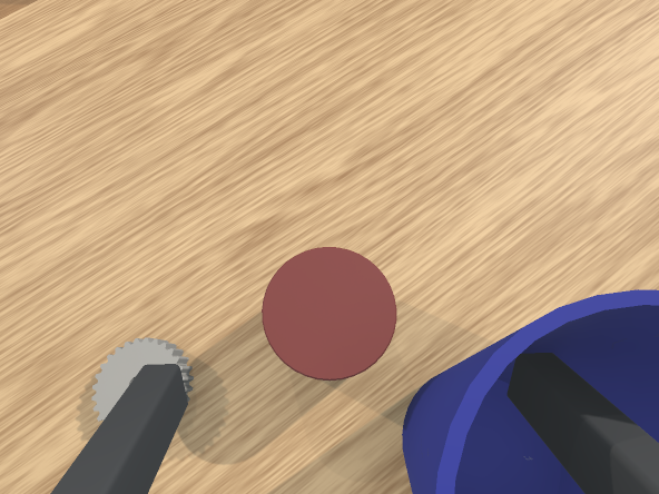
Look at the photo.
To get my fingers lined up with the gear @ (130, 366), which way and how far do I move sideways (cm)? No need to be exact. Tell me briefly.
Close to 9 cm left.
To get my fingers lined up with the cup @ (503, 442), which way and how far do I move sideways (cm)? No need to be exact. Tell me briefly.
Close to 7 cm right.
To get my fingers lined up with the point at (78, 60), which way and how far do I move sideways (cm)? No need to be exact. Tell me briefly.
Close to 17 cm left.
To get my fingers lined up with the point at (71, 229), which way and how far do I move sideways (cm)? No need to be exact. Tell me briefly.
Close to 14 cm left.
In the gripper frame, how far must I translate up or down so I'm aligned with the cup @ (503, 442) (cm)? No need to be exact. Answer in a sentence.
Move 5 cm down.
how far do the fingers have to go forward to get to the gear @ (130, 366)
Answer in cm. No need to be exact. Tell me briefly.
Still 4 cm.
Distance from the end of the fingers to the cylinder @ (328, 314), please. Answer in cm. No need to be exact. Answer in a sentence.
I estimate 3 cm.
